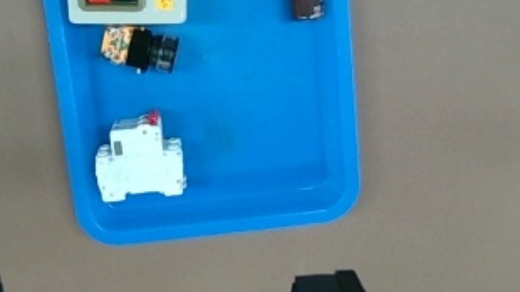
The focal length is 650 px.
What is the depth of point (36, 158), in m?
0.620
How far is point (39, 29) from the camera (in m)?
0.596
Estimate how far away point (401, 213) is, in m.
0.637
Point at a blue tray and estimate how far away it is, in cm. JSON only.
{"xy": [257, 98], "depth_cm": 61.1}
